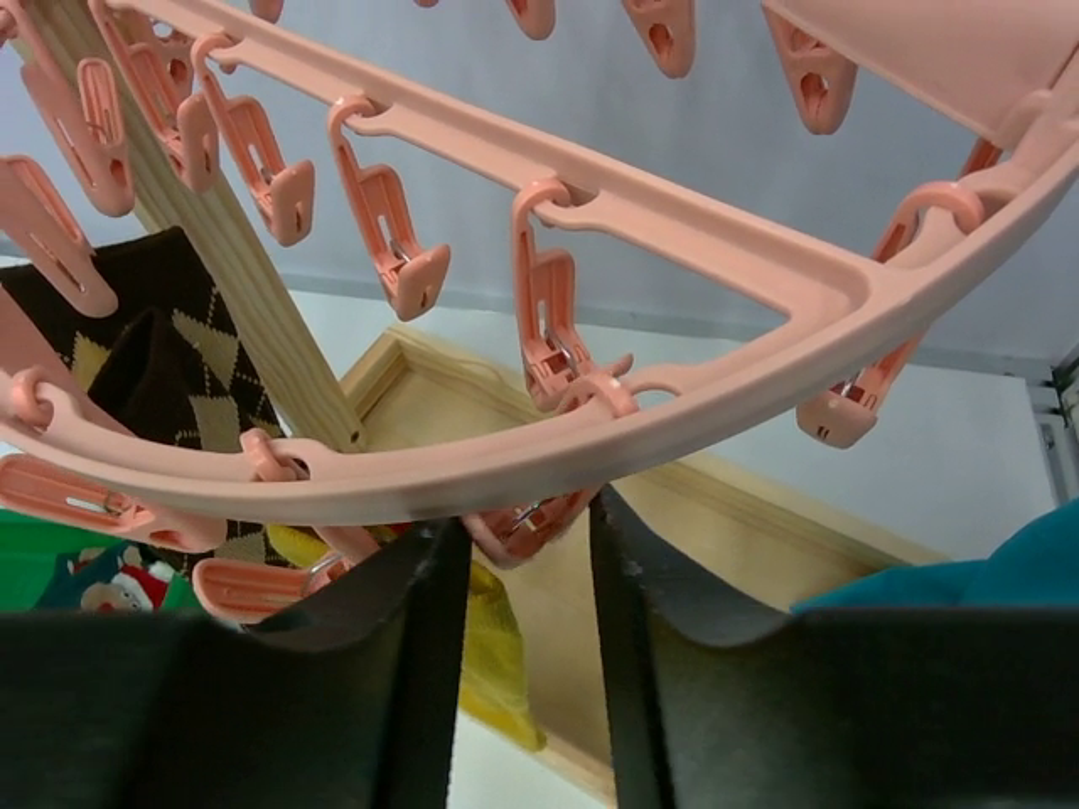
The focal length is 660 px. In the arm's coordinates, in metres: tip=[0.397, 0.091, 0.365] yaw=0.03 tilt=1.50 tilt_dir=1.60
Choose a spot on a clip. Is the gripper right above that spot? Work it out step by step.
Clip: pixel (525, 525)
Going straight down, the gripper lands at: (566, 741)
Gap right in the image ≈ 0.001 m
Gap up in the image ≈ -0.020 m (measured in the arm's xy plane; from this camera angle, the point appears above the landing spot)
Image right, in the arm's axes = (cos(yaw), sin(yaw)) = (cos(0.03), sin(0.03)) = (1.000, 0.030)
Image up, in the arm's axes = (-sin(yaw), cos(yaw)) = (-0.030, 1.000)
Move = gap right × image right + gap up × image up = 0.001 × (1.000, 0.030) + (-0.020) × (-0.030, 1.000) = (0.002, -0.020) m
Target = tip + move = (0.397, 0.091) + (0.002, -0.020) = (0.399, 0.071) m
Length of the move = √(0.002² + (-0.020)²) = 0.02010 m
Lined up (within 0.02 m)? 0.02010 ≥ 0.02, so no
